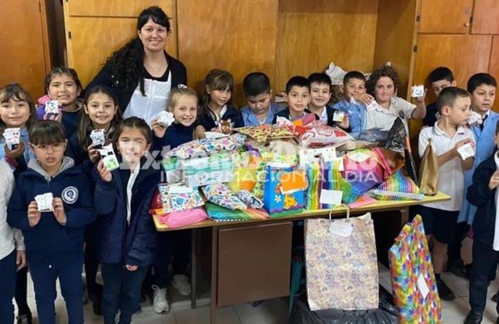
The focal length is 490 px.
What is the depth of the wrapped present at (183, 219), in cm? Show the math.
Opposite edges: (160, 222), (206, 213)
Real span ≈ 21.3 cm
Apparent span = √((206 - 160)² + (222 - 213)²) = 47 px
Depth = focal length · real span / apparent span = 490 · 21.3 / 47 = 222.1 cm
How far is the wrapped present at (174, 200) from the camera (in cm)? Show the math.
Opposite edges: (152, 202), (204, 202)
Real span ≈ 24.0 cm
Apparent span = 204 - 152 = 52 px
Depth = focal length · real span / apparent span = 490 · 24.0 / 52 = 226.2 cm
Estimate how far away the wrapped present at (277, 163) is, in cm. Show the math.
Opposite edges: (271, 152), (262, 199)
Real span ≈ 23.6 cm
Apparent span = √((271 - 262)² + (199 - 152)²) = 48 px
Depth = focal length · real span / apparent span = 490 · 23.6 / 48 = 240.9 cm
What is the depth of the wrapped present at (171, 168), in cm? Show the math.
Opposite edges: (171, 157), (171, 183)
Real span ≈ 12.7 cm
Apparent span = 183 - 157 = 26 px
Depth = focal length · real span / apparent span = 490 · 12.7 / 26 = 239.3 cm
